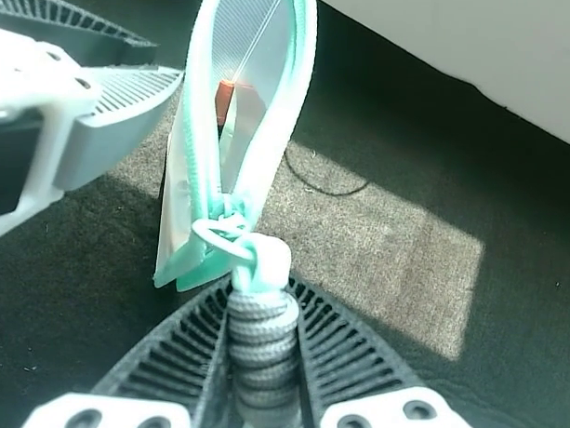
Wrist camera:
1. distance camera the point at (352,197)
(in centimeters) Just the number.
38.0
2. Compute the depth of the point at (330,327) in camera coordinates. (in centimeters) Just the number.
10.2
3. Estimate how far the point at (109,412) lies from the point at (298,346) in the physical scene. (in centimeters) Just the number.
4.5
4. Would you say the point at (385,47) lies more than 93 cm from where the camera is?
no
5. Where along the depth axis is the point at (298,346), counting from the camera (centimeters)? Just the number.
10.4
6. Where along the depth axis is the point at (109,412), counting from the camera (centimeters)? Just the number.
7.4
